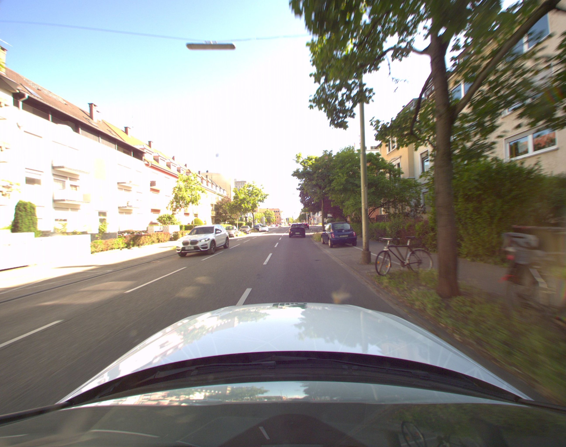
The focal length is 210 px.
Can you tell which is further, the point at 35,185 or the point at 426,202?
the point at 35,185

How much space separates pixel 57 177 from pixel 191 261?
18343 millimetres

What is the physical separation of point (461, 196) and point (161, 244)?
2151 centimetres

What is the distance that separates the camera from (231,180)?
250 ft

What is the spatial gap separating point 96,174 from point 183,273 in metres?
22.9

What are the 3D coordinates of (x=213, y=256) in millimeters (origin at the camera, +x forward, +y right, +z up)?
(10463, -3649, -1684)

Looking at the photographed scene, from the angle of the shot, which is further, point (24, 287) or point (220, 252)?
point (220, 252)

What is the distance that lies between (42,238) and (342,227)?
1591 centimetres

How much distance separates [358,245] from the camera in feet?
42.5

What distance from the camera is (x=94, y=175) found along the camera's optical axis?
21.4 m

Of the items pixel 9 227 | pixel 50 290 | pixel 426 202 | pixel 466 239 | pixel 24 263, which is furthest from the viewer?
pixel 9 227

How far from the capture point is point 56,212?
1790 centimetres

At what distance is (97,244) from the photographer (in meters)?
13.2

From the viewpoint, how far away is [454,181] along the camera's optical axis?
657 cm

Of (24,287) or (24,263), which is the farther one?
(24,263)

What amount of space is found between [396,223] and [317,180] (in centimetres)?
813

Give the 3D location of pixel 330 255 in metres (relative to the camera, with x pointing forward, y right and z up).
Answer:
(10.03, 2.04, -1.56)

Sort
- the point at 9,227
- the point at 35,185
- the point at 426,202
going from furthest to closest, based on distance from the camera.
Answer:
1. the point at 35,185
2. the point at 9,227
3. the point at 426,202

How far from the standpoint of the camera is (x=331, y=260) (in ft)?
28.8

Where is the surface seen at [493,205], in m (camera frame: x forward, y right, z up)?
(6.18, 6.04, 0.49)

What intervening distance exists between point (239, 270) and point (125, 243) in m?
13.6

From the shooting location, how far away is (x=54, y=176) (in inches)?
699

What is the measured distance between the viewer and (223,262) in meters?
8.52
